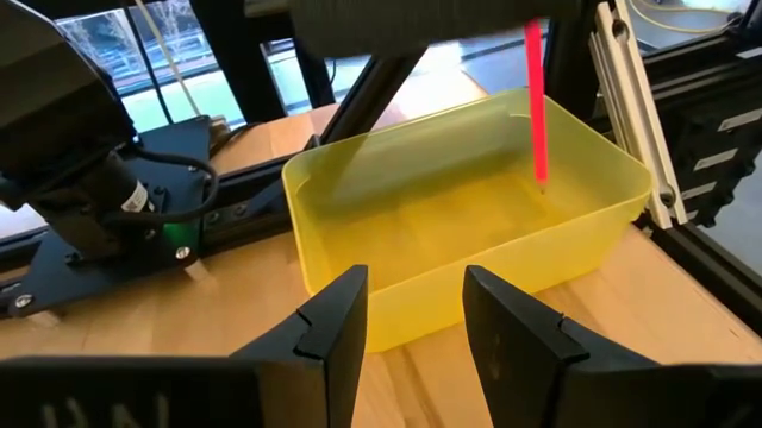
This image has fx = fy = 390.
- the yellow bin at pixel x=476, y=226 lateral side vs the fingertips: Right.
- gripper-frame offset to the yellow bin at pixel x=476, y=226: 5.6 cm to the right, 4.5 cm down and 16.2 cm forward.
